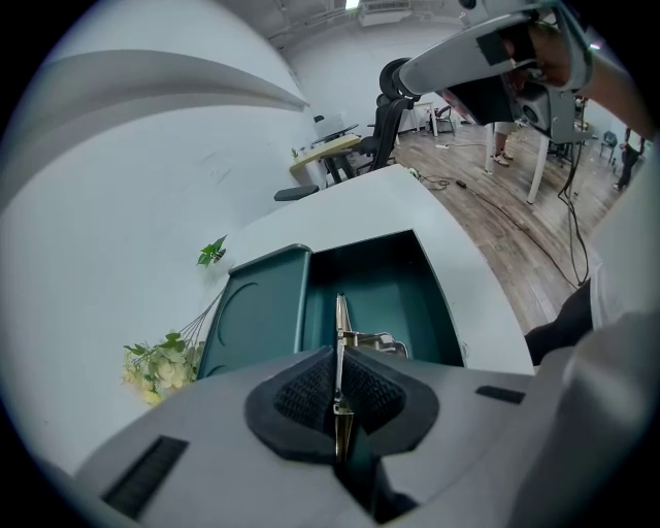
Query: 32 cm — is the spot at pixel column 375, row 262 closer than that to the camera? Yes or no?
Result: Yes.
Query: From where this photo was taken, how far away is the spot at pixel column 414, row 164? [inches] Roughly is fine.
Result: Somewhere near 73 in.
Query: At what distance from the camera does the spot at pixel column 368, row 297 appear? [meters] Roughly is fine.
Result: Roughly 0.19 m.
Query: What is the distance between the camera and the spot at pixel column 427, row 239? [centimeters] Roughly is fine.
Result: It's roughly 20 cm from the lens.
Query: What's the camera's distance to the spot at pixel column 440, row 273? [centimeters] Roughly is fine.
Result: Its depth is about 17 cm.
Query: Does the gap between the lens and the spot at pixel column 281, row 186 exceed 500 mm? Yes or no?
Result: Yes.
